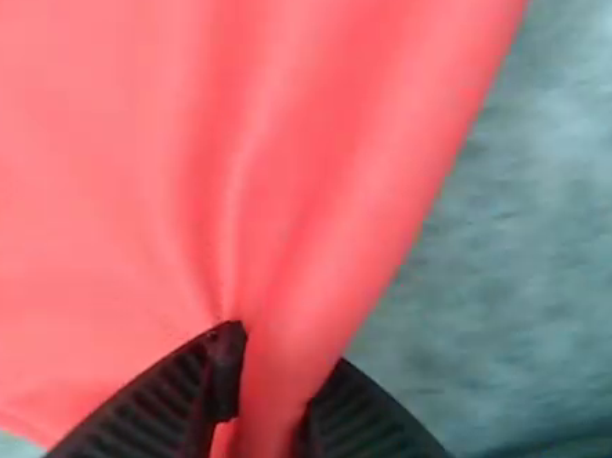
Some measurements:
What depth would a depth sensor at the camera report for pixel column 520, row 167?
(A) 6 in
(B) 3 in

A

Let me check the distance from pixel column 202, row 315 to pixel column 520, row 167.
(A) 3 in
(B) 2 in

A

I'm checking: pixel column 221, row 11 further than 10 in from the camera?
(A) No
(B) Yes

A

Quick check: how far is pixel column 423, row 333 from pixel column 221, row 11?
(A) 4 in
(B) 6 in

A

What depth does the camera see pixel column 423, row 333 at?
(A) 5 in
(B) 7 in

B

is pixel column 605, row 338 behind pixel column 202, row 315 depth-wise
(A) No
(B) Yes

B

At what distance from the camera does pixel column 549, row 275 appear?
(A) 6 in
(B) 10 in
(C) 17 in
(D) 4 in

A

